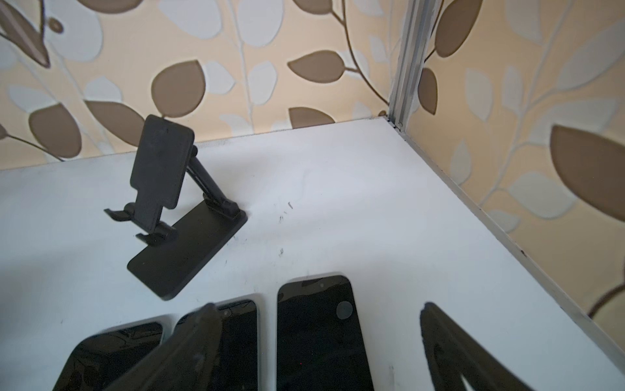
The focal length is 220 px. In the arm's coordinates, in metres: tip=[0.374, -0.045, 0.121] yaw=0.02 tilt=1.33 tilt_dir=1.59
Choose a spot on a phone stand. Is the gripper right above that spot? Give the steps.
Phone stand: pixel (183, 246)
Where the gripper would land: (320, 376)
Error right in the picture ≈ -0.152 m
Error up in the picture ≈ 0.110 m
Picture right, in the arm's axes = (cos(yaw), sin(yaw)) = (cos(0.02), sin(0.02)) = (1.000, 0.020)
Picture up, in the arm's axes = (-sin(yaw), cos(yaw)) = (-0.020, 1.000)
Move = error right · picture right + error up · picture up = -0.152 · (1.000, 0.020) + 0.110 · (-0.020, 1.000) = (-0.154, 0.107) m
Target = tip + move = (0.374, -0.045) + (-0.154, 0.107) = (0.220, 0.062) m
Length of the move = √((-0.154)² + 0.107²) = 0.188 m
Lined up (within 0.02 m)? 0.188 ≥ 0.02, so no
